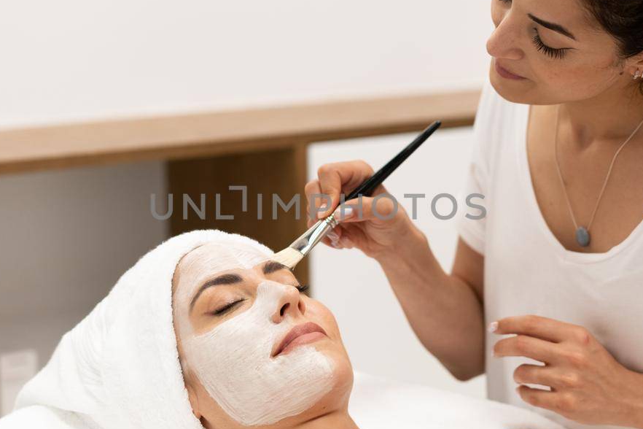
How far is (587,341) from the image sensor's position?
128 centimetres

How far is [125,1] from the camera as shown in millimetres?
2131

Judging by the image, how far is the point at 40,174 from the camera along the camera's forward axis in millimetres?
2134

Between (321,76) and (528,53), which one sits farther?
(321,76)

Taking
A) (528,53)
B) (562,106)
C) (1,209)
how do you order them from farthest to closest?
1. (1,209)
2. (562,106)
3. (528,53)

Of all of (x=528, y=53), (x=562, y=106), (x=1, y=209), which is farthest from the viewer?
(x=1, y=209)

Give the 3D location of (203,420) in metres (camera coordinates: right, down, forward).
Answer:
(-0.13, 0.23, 1.31)

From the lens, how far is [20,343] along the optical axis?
2193mm

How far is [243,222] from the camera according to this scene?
2.14 meters

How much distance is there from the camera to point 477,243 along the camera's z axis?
160 cm

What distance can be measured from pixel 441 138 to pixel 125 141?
1.97 feet

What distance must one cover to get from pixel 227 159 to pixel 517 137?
760 mm

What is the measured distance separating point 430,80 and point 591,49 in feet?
4.16

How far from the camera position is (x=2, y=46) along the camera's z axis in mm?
2032

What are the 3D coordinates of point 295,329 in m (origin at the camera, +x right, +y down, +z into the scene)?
(-0.03, 0.12, 1.27)

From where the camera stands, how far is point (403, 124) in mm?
2075

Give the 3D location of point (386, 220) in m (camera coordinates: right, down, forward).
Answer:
(0.08, 0.01, 1.47)

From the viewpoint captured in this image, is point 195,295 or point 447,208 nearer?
point 195,295

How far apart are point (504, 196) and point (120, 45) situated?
939 millimetres

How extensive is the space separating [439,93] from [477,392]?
641 millimetres

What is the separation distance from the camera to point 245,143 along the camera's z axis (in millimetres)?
1950

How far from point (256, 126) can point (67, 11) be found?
400mm

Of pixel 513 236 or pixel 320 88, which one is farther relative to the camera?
pixel 320 88
